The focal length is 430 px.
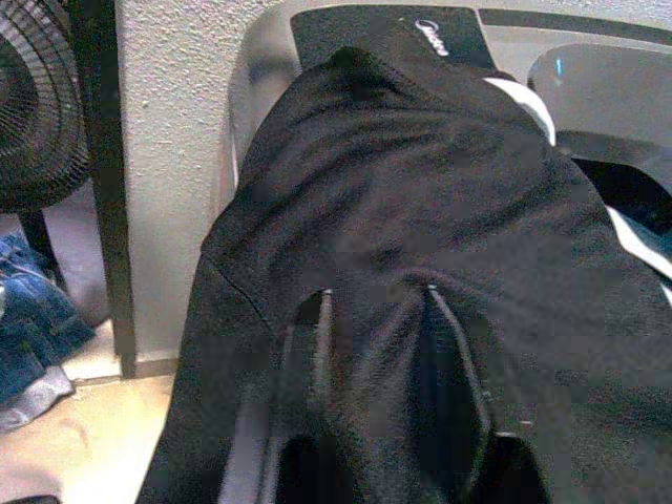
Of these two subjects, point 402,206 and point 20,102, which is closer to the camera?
point 402,206

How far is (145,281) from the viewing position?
1.903 ft

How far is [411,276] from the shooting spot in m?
0.11

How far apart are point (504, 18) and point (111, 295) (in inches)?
21.63

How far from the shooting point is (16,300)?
0.65 metres

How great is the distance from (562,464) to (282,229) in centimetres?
9.1

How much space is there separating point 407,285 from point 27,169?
1.939ft

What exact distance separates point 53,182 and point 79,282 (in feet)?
0.79

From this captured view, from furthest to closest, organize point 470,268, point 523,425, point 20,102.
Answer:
point 20,102 > point 470,268 > point 523,425

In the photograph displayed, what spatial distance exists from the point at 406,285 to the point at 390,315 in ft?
0.03

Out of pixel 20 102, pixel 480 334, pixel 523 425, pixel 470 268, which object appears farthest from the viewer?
pixel 20 102

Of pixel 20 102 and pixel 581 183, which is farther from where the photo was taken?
pixel 20 102

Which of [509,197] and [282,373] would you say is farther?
[509,197]

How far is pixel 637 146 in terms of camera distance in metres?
0.32

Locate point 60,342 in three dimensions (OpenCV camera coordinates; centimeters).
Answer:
(-45.2, 15.9, 69.1)

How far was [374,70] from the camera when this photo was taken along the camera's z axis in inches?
5.82

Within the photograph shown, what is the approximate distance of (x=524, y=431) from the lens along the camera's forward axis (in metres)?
0.07

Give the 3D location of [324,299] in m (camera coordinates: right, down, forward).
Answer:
(-0.003, 0.014, 0.109)

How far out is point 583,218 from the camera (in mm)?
128

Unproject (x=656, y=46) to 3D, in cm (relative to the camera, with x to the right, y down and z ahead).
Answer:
(20.3, -12.6, 26.9)

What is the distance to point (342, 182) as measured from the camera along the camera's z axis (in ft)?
0.43

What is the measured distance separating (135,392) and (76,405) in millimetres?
94

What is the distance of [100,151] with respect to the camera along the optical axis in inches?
15.75
